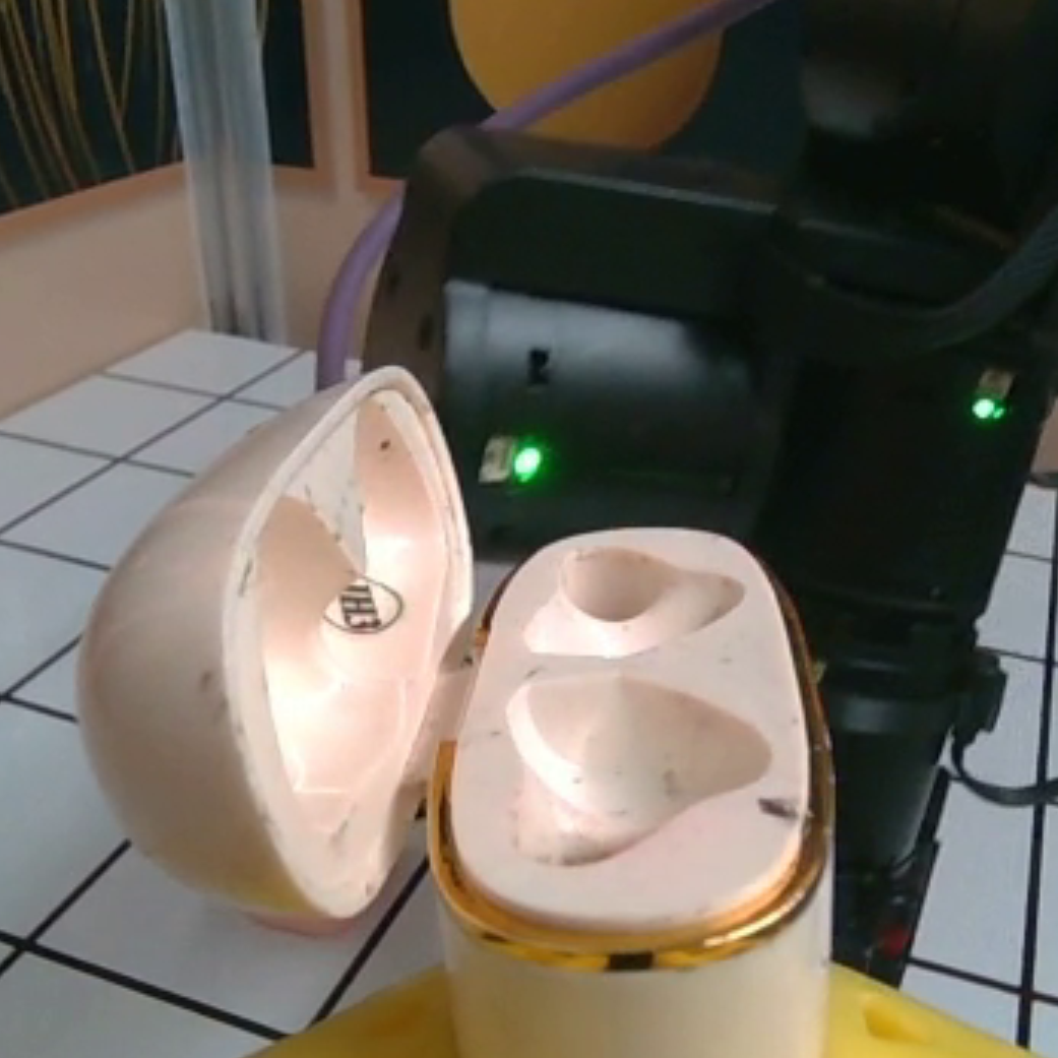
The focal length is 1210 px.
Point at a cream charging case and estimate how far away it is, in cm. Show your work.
Pixel: (605, 745)
Endpoints: (199, 476), (822, 1046)
Size in the image = sqrt((822 - 199)^2 + (1046 - 476)^2) = 844 px
True size ≈ 5.2 cm
Distance = focal length * true size / size in the image = 1210 * 5.2 / 844 = 7.5 cm
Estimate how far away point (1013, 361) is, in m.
0.205
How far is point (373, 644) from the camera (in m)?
0.091
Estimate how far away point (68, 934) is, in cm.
38.3
